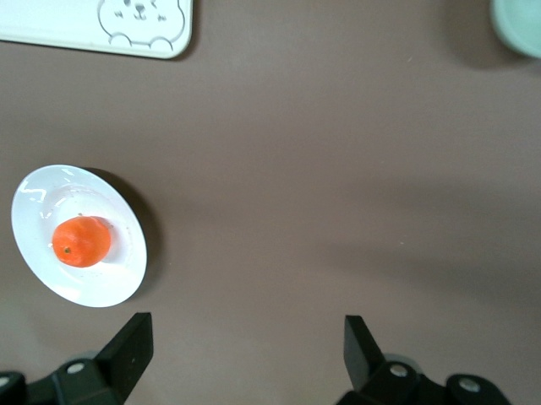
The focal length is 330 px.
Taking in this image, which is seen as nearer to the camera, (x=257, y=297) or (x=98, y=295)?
(x=257, y=297)

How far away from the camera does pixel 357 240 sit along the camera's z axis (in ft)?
1.391

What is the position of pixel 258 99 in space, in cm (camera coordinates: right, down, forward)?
(-1.8, -12.7, 39.9)

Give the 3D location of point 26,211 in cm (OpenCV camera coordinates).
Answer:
(-37.1, 1.1, 48.8)

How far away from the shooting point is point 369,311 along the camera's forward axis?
17.71 inches

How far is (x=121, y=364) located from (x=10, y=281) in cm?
62.6

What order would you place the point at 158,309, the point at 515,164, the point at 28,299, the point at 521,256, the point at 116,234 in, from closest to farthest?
the point at 515,164
the point at 521,256
the point at 116,234
the point at 158,309
the point at 28,299

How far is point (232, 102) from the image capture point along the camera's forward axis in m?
0.406

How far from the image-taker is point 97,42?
1.360 feet

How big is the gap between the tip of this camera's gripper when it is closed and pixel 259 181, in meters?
0.280

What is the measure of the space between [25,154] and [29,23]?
0.185 meters

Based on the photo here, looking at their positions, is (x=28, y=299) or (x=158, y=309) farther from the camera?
(x=28, y=299)

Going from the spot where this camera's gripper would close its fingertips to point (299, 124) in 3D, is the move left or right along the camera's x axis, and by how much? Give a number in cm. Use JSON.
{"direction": "right", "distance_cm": 4.3}

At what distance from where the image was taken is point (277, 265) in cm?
45.8

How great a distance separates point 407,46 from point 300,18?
121 mm

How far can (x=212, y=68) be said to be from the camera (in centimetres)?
39.9

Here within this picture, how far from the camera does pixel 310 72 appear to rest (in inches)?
14.87

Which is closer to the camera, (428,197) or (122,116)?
(428,197)

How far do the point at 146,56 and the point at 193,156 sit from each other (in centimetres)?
13.7

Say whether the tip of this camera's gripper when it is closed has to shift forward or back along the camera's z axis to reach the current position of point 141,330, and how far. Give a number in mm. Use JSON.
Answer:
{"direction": "back", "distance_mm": 26}

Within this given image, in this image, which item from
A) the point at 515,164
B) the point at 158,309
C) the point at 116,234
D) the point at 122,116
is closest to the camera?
the point at 515,164

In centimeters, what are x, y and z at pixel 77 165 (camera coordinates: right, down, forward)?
(-28.9, -5.7, 48.1)

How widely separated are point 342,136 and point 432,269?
0.673 feet

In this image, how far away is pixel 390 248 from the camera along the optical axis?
0.418m

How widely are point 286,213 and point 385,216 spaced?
124mm

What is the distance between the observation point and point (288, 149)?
408mm

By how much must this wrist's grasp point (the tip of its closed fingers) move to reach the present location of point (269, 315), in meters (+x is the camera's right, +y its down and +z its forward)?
(0.006, 0.106, 0.322)
